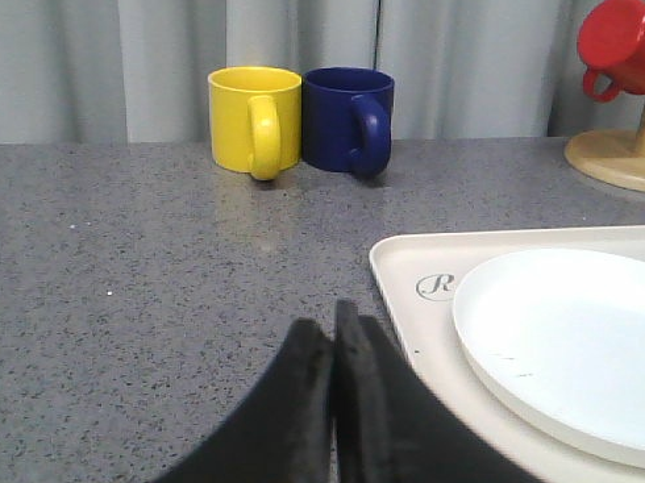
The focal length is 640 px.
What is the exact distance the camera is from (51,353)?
376 millimetres

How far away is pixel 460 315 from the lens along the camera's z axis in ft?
1.290

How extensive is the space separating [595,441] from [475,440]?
267 millimetres

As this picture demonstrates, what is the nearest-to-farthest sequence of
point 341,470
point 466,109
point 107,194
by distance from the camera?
point 341,470, point 107,194, point 466,109

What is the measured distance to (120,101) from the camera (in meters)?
0.672

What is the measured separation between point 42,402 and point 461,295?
0.246m

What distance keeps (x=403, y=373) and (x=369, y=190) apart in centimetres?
50.1

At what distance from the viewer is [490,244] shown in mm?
495

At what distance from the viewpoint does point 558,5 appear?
647 mm

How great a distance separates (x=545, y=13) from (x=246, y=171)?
346 mm

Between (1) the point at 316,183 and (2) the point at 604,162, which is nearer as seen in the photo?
(1) the point at 316,183

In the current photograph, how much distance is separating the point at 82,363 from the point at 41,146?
36.7cm

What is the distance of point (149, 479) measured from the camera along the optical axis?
30.1cm

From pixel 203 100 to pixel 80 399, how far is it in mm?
411

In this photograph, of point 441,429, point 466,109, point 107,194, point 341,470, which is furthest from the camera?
point 466,109

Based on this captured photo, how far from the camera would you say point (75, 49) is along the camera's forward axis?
2.133 ft

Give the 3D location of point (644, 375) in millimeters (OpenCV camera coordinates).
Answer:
(182, 76, 370)

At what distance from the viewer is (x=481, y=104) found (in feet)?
2.325

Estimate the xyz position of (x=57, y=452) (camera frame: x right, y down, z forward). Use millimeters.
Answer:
(-125, 99, 314)

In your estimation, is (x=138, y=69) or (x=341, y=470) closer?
(x=341, y=470)

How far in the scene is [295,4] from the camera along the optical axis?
2.137 ft

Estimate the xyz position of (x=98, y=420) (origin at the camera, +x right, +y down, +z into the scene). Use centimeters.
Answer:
(-11.2, 8.9, 33.1)

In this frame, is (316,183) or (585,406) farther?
(316,183)
